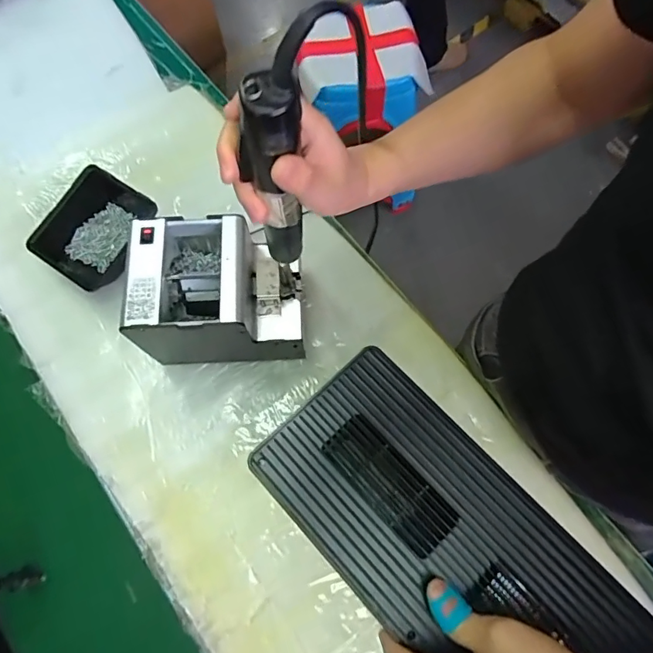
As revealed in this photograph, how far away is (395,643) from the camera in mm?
317

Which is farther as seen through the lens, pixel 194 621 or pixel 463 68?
pixel 463 68

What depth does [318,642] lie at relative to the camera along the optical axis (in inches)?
19.33

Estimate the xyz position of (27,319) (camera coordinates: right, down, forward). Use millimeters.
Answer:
(-384, -9, 604)

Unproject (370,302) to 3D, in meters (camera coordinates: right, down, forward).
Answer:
(0.059, -0.032, 0.625)

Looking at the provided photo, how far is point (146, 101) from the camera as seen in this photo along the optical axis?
75.7 cm

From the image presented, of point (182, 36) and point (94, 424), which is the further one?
point (182, 36)

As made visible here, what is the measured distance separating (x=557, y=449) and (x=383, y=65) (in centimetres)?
102.1

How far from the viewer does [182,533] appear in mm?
524

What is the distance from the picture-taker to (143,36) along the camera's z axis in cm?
79.8

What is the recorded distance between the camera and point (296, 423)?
37.1 cm

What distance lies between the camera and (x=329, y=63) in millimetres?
1162

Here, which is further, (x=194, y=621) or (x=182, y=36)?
(x=182, y=36)

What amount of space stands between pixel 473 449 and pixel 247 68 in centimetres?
193.1

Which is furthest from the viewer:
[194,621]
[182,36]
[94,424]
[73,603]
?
[182,36]

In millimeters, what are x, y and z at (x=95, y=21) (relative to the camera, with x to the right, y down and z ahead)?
(-405, -534, 823)

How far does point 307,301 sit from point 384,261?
249 millimetres

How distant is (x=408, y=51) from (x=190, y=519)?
3.755 ft

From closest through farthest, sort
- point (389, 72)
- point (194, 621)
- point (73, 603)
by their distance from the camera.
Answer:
point (194, 621) → point (73, 603) → point (389, 72)

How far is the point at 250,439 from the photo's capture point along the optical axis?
0.56 m

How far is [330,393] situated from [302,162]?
17.8 cm

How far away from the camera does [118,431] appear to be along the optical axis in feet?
1.84

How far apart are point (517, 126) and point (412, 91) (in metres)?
0.88
